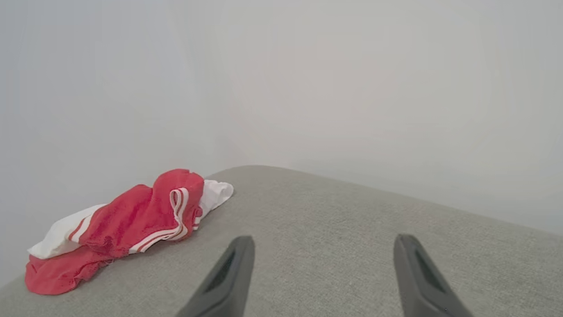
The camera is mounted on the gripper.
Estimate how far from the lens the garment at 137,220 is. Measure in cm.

approx. 42.8cm

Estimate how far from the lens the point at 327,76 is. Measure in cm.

approx. 62.1cm

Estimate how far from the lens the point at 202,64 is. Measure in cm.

approx. 87.1cm

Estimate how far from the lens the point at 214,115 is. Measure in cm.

approx. 91.5cm

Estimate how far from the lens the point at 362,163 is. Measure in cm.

approx. 63.3cm

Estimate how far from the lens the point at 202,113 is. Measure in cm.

approx. 95.2cm

